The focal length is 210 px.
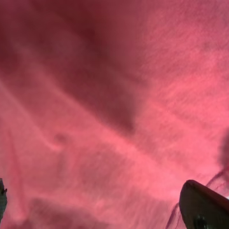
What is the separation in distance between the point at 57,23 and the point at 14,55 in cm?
3.0

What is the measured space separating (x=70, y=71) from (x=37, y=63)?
1.8 cm

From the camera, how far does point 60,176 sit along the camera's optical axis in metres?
0.151

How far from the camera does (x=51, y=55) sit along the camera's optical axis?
10.6 cm

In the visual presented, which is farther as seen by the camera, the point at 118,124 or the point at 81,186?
the point at 81,186

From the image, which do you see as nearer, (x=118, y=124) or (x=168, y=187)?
(x=118, y=124)

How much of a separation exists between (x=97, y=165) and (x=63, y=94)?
58 millimetres

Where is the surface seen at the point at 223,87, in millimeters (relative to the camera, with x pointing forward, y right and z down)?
(120, 59, -15)

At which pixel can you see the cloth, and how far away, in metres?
(95, 109), 0.123 metres

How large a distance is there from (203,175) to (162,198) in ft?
0.116

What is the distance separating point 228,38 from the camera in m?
0.106

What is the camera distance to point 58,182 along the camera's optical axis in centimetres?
15.4

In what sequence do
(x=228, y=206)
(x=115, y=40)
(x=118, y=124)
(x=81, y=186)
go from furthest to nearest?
(x=81, y=186)
(x=118, y=124)
(x=115, y=40)
(x=228, y=206)

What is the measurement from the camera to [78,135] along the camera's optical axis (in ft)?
0.434

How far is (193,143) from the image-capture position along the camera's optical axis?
0.137m

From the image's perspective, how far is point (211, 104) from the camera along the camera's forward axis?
124 millimetres

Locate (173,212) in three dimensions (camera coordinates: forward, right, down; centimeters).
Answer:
(17.1, 4.7, 7.9)

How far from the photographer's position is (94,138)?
134 millimetres
